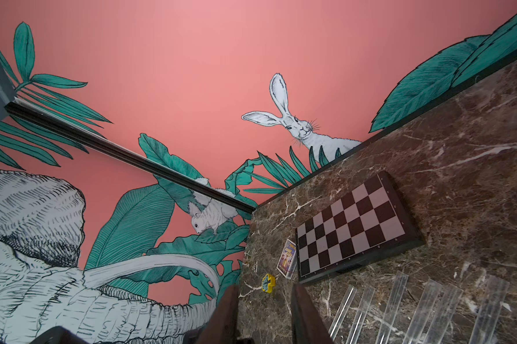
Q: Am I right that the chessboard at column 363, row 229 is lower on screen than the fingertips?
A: No.
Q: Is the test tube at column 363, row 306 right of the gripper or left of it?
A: That's right.
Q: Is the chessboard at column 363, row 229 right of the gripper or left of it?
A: That's right.
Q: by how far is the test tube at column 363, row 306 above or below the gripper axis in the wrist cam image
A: Nudge it 26.7 centimeters down.
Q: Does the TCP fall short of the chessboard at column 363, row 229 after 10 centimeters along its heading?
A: Yes
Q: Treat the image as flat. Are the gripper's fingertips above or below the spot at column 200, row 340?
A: The gripper's fingertips appear above the spot at column 200, row 340 in the image.
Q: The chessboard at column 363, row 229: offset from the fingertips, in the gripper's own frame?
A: Move 19.6 centimeters right, 16.8 centimeters down and 24.2 centimeters forward.
